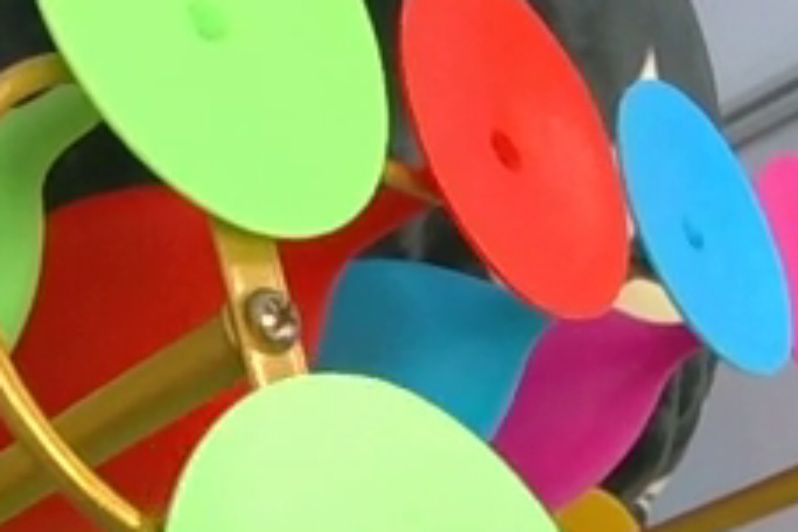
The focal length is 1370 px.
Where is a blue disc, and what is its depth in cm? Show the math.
Pixel: (701, 225)
Endpoints: (637, 82), (767, 373)
Apparent size = sqrt((767 - 637)^2 + (373 - 82)^2) = 319 px
Real size ≈ 7.4 cm
Distance from the camera = focal length * real size / apparent size = 1370 * 7.4 / 319 = 31.8 cm
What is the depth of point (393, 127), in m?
0.245
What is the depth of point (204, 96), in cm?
19.8
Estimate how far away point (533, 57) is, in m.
0.281
